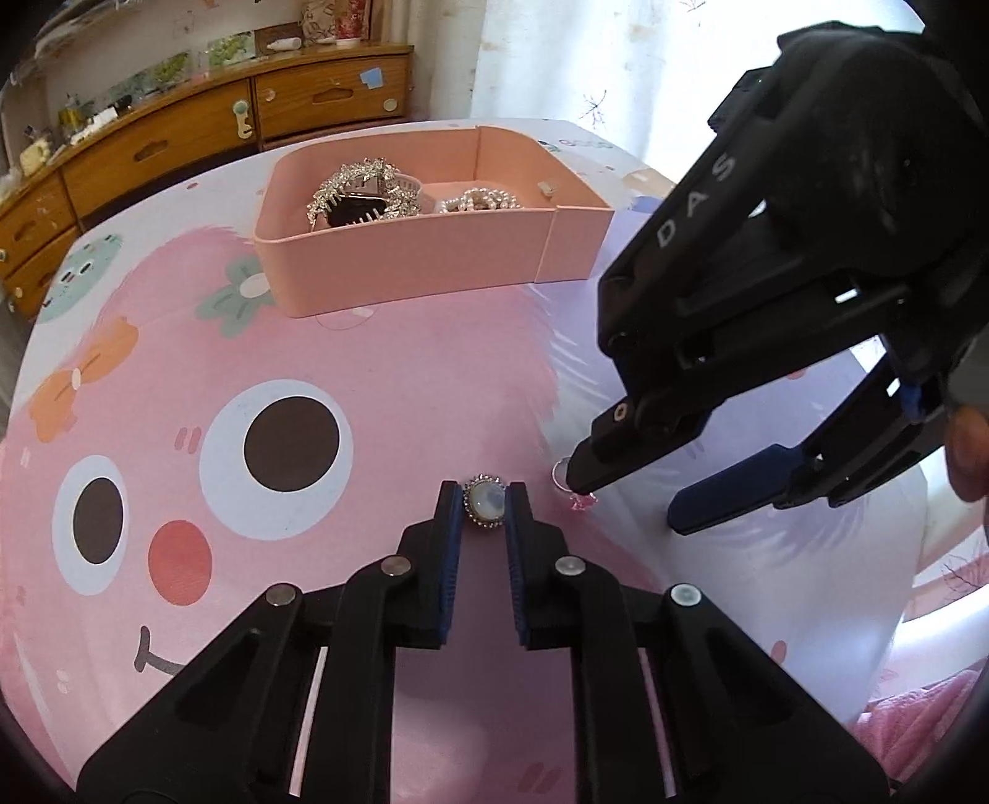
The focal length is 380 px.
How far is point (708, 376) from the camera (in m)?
0.062
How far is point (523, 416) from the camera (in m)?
0.155
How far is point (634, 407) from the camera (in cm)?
7.8
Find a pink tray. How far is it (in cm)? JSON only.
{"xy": [547, 241], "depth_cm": 18.1}
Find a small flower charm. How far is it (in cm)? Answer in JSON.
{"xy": [486, 492], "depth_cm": 13.1}
